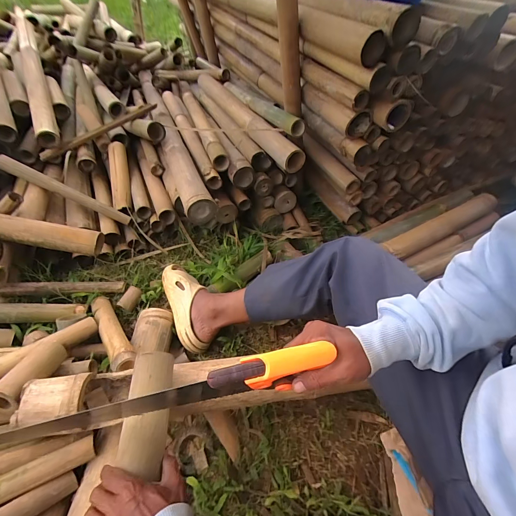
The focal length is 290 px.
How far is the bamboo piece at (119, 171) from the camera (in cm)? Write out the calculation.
Edges: (114, 141), (123, 209)
Physical span ≈ 23.8 cm
Apparent span = sqrt((123 - 114)^2 + (209 - 141)^2) = 69 px
Distance = focal length * physical span / apparent span = 290 * 23.8 / 69 = 100.0 cm
